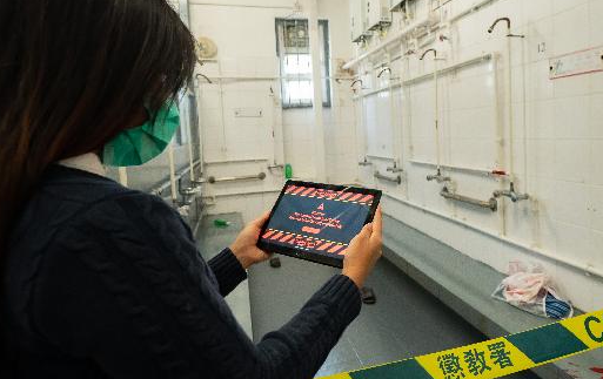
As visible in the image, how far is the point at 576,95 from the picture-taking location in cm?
190

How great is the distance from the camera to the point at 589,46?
1.78m

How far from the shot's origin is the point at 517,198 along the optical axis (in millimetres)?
2331

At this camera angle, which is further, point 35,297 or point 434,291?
point 434,291

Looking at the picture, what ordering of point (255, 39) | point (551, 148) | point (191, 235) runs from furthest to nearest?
1. point (255, 39)
2. point (551, 148)
3. point (191, 235)

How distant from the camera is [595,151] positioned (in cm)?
183

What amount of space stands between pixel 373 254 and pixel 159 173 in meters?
2.63

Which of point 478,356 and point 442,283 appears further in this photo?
point 442,283

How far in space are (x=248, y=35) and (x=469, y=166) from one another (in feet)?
11.5

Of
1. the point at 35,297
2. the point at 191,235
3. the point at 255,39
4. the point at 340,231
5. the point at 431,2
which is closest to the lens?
the point at 35,297

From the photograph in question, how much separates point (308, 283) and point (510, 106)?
88.3 inches

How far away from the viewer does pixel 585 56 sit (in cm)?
181

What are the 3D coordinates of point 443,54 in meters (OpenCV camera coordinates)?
(1.15, -1.09, 3.11)

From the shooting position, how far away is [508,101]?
236 centimetres

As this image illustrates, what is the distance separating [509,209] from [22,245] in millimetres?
2633

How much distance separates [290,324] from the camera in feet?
2.25

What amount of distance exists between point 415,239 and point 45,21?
354 cm

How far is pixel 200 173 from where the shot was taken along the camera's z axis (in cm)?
519

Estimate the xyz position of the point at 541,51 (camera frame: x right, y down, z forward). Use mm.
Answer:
(1355, -783, 2096)

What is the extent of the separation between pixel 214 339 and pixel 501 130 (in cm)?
251

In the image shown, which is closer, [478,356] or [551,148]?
[478,356]

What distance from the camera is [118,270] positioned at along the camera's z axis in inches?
18.8

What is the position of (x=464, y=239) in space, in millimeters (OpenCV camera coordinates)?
(1304, 402, 3144)
